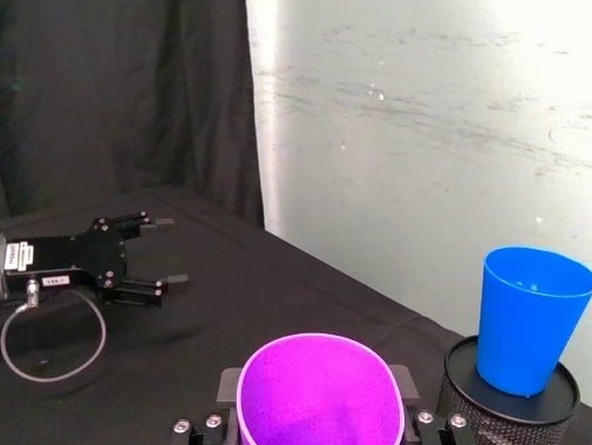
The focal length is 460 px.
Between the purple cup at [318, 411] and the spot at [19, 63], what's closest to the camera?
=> the purple cup at [318, 411]
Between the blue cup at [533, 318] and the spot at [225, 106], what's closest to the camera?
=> the blue cup at [533, 318]
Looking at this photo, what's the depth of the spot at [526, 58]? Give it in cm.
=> 65.9 centimetres
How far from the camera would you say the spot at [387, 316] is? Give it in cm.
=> 53.2 centimetres
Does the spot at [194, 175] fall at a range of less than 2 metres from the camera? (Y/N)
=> Y
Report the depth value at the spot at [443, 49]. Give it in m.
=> 0.749 metres
